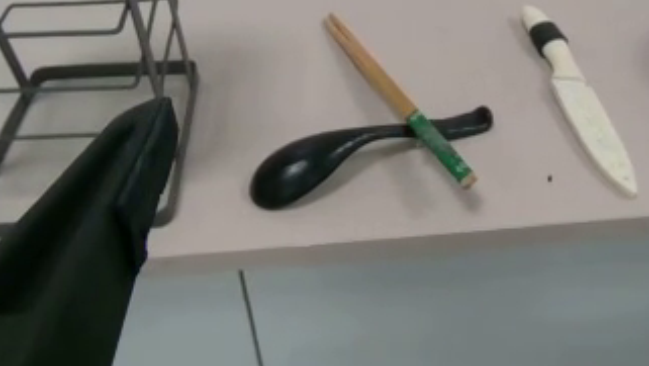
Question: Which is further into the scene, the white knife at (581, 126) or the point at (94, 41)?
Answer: the point at (94, 41)

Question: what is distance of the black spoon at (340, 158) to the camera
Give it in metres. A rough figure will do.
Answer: approx. 0.39 m

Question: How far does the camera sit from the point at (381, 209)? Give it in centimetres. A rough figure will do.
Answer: approx. 39 cm

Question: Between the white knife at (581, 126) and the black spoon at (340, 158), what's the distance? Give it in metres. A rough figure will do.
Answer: approx. 0.16 m

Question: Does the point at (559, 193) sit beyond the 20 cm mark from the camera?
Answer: yes

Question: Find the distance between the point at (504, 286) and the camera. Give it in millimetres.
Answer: approx. 423 mm

